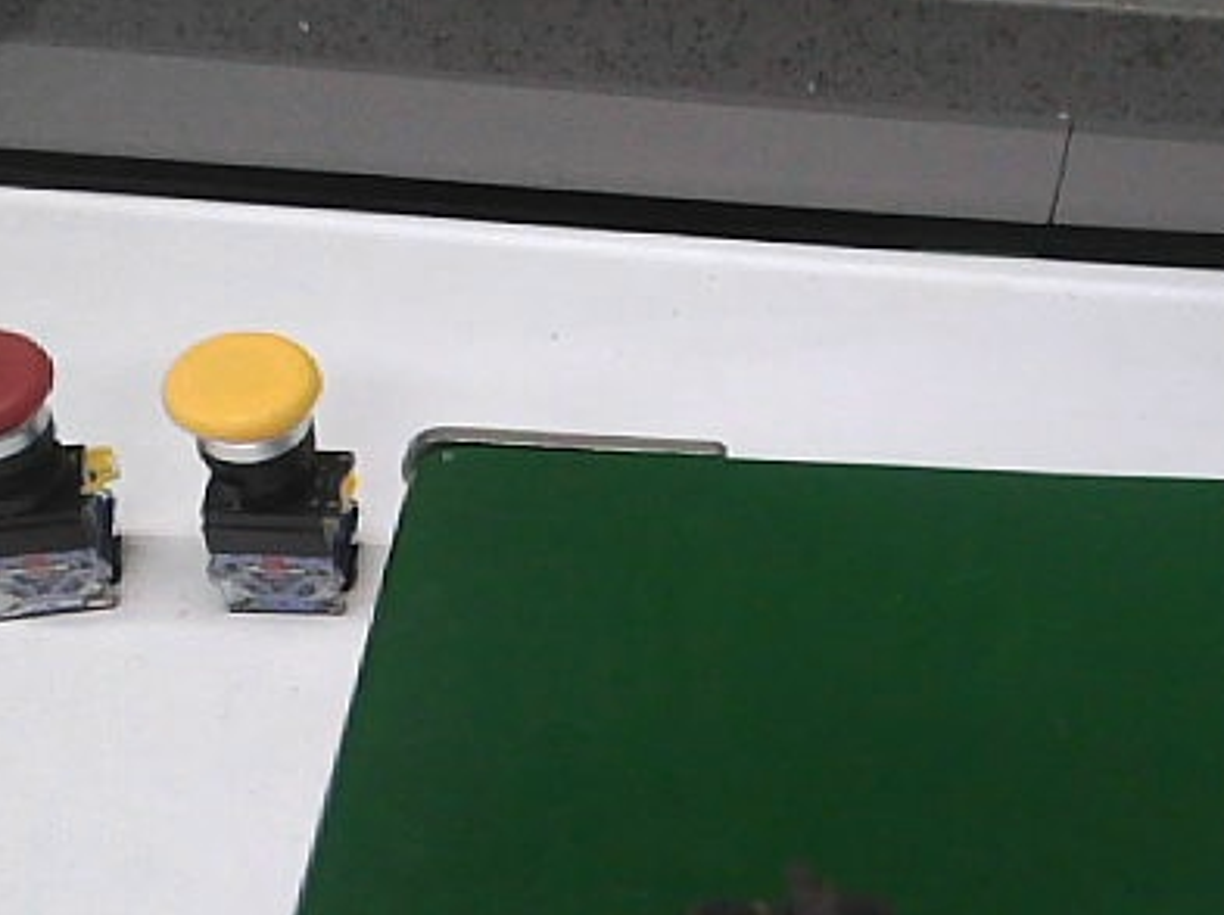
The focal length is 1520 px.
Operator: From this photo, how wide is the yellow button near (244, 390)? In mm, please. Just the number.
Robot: 37
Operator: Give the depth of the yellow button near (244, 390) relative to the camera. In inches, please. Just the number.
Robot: 15.0
